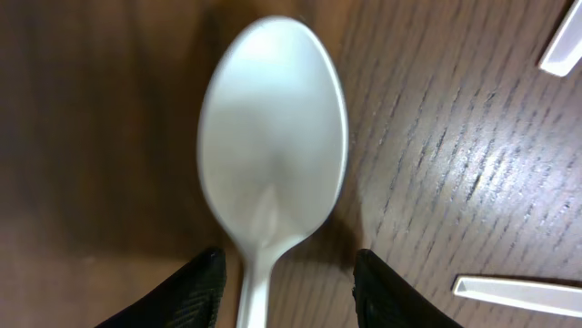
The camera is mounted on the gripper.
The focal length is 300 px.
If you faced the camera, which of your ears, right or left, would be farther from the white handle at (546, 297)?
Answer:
right
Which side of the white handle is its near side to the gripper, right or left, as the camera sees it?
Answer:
left
